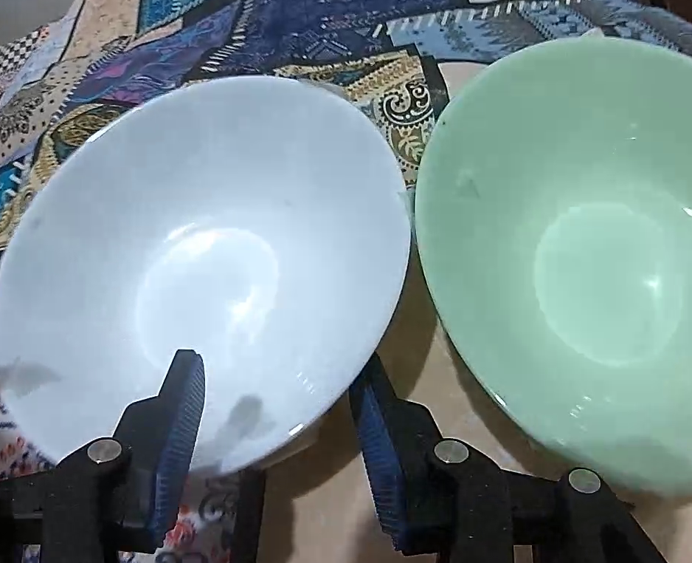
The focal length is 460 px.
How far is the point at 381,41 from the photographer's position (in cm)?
28.2

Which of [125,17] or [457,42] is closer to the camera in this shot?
[457,42]

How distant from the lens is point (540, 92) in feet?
0.445

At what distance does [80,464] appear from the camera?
66 millimetres

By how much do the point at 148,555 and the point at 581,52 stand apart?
8.62 inches

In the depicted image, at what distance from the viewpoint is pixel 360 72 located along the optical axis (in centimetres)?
19.0

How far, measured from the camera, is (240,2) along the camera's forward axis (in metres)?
0.414

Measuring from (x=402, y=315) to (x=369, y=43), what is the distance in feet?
0.722

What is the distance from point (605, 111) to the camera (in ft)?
0.445

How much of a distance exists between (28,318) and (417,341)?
0.437 feet

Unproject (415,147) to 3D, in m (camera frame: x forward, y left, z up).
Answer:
(0.169, -0.028, 0.051)

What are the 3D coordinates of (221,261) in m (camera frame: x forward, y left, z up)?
(0.165, 0.046, 0.007)

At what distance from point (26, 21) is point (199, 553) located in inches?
69.74

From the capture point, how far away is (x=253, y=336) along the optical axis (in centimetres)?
14.9

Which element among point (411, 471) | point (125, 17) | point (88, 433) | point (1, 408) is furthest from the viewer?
point (125, 17)

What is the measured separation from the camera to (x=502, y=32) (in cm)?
25.6

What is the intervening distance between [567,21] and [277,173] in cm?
23.4

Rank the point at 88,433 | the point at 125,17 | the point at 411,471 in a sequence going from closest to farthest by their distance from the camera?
1. the point at 411,471
2. the point at 88,433
3. the point at 125,17

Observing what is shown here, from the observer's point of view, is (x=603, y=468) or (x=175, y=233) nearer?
(x=603, y=468)

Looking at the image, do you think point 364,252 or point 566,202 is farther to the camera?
point 566,202

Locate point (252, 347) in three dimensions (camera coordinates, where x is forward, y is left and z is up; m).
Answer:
(0.146, 0.030, -0.022)

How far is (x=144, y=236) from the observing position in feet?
0.550

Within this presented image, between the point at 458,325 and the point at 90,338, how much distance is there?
0.413ft
